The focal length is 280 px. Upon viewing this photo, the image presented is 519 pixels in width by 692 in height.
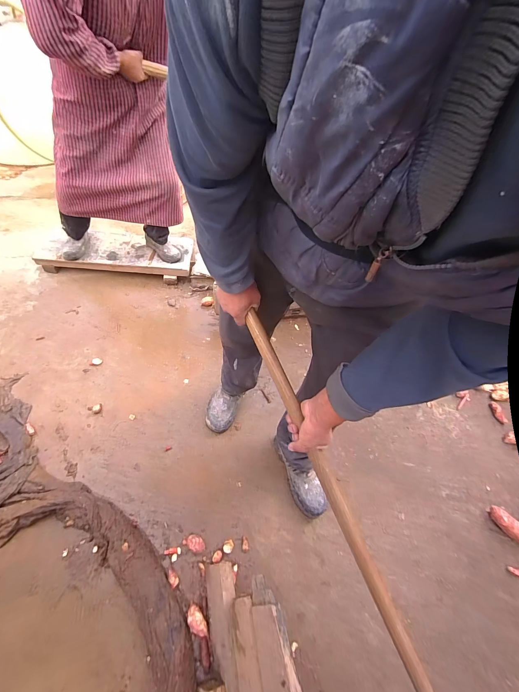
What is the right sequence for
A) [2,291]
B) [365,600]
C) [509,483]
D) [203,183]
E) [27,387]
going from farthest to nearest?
[2,291] > [509,483] > [27,387] > [365,600] > [203,183]

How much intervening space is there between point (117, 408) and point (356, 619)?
103.8cm

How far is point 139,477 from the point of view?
3.351ft

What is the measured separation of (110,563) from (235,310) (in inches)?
33.80

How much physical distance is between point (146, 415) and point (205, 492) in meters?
0.37

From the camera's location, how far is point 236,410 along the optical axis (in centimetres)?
120.4

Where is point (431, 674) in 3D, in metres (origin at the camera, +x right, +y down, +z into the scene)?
(0.430, 0.834, 0.868)

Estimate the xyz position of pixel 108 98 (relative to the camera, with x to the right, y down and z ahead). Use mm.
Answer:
(-576, -940, 907)

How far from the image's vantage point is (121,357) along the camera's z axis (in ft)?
4.19

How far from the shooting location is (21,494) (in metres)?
0.90

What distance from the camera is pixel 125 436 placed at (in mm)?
1092

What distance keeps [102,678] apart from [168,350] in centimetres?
100.9

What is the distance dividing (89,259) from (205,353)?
2.982 feet

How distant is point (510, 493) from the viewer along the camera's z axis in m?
1.23

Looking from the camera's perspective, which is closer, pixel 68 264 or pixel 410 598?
pixel 410 598

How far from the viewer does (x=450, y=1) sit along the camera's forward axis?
9.2cm

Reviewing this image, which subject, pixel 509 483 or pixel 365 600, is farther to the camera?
pixel 509 483

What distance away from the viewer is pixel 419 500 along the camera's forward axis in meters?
1.17

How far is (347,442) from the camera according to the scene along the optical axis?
123.1cm

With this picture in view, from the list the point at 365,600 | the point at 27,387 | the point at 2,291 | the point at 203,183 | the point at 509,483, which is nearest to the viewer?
the point at 203,183

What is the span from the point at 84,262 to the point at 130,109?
0.87m

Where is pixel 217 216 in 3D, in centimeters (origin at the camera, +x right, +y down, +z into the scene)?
(-6.1, -18.0, 36.0)

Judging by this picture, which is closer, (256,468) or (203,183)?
(203,183)
